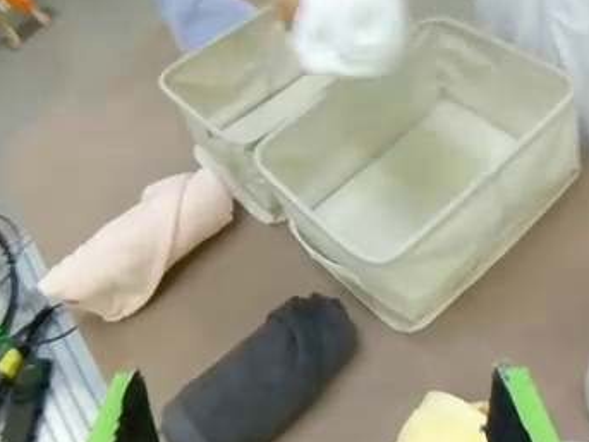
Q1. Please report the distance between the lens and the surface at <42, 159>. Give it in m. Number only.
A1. 1.016

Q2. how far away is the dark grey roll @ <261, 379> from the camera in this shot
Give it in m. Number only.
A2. 0.558

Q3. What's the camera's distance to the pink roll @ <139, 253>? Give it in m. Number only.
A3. 0.696

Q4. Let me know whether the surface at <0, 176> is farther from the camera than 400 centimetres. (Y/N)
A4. N

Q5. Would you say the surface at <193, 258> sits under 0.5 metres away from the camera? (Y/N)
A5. N

